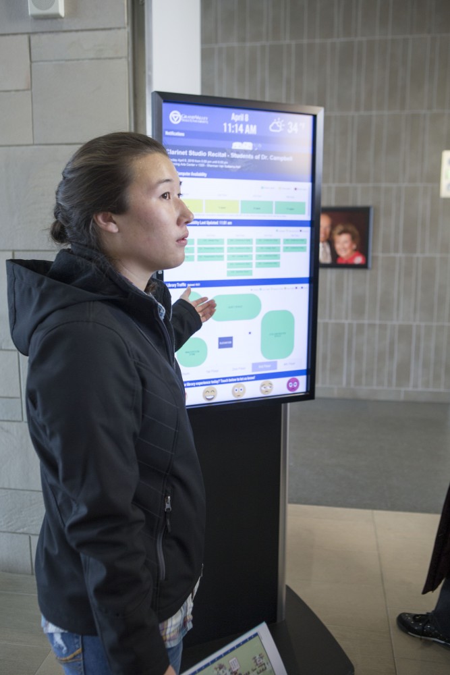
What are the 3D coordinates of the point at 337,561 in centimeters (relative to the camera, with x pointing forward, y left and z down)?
(286, -54, 108)

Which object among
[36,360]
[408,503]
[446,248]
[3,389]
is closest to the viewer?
[36,360]

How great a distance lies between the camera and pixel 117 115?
221 cm

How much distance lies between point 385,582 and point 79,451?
85.3 inches

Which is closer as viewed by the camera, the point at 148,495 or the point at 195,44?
the point at 148,495

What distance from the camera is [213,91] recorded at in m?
6.10

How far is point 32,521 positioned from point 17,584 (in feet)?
0.93

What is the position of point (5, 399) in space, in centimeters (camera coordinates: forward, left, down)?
(251, 93, 26)

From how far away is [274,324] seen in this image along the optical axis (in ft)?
6.55

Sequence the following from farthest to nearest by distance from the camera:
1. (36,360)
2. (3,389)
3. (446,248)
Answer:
(446,248) > (3,389) > (36,360)

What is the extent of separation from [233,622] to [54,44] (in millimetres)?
2226

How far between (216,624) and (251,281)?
122 cm

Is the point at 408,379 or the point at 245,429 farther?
the point at 408,379

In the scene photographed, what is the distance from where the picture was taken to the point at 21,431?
98.7 inches

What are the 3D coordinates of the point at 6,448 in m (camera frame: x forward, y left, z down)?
(2.53, 0.93, 0.47)

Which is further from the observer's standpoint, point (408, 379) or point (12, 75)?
point (408, 379)

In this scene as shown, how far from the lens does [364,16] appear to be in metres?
5.67

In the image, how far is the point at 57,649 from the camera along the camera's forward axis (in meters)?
1.16

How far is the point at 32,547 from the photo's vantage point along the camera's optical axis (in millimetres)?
2586

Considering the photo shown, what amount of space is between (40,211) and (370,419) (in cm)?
381

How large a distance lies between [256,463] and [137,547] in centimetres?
111

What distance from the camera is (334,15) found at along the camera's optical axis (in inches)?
226

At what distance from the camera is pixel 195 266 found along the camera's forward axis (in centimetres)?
185
